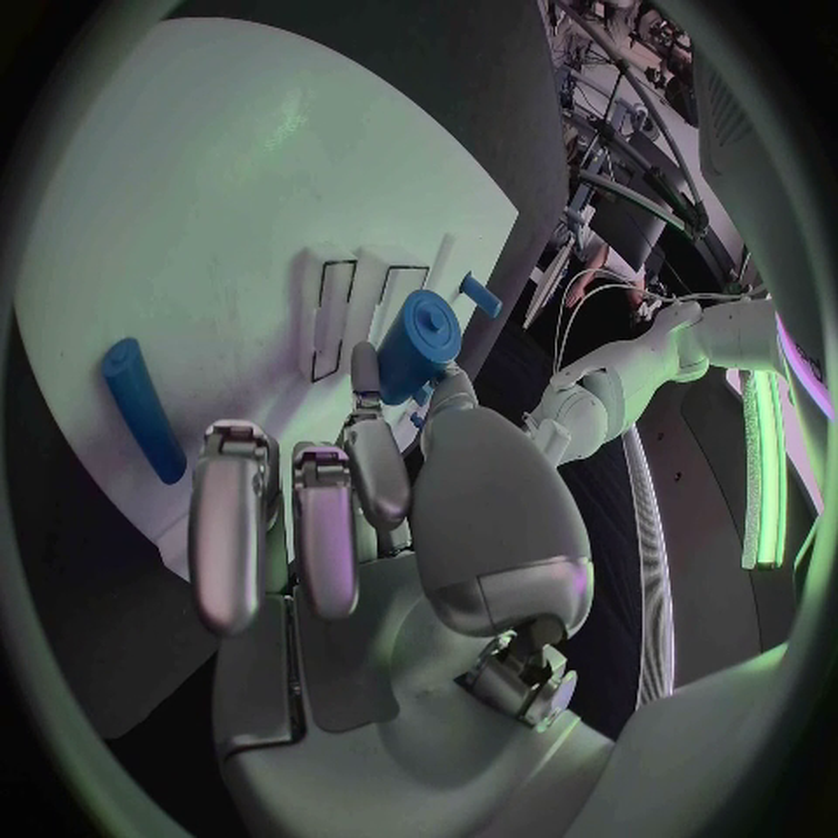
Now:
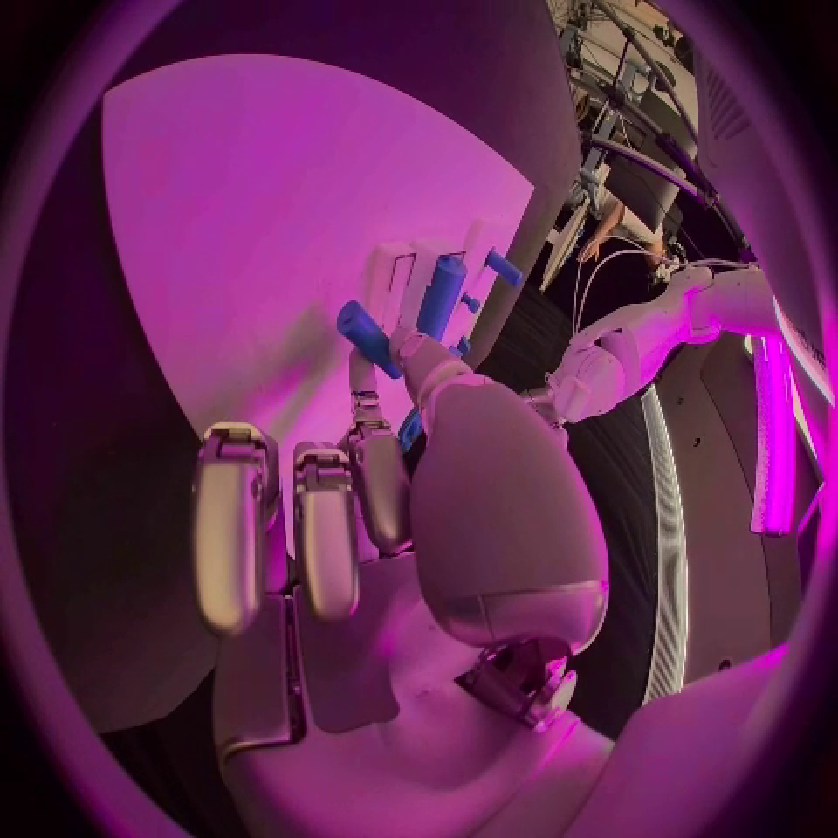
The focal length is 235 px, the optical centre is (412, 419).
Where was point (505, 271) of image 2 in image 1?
[483, 300]
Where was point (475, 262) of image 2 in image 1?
[447, 286]
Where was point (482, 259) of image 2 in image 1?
[457, 283]
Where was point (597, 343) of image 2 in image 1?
[580, 382]
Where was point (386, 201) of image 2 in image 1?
[318, 190]
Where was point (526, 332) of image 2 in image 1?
[507, 370]
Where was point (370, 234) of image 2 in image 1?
[296, 232]
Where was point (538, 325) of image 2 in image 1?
[520, 363]
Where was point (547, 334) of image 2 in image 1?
[528, 372]
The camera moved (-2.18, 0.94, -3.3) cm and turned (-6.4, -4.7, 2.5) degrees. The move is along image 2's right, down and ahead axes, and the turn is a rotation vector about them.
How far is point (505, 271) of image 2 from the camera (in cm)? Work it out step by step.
In image 1: (483, 300)
Lens distortion: too large to triangulate
Depth by eye: about 22.1 cm
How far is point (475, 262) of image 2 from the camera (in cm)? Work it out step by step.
In image 1: (447, 286)
Lens distortion: too large to triangulate
Depth by eye: about 21.5 cm
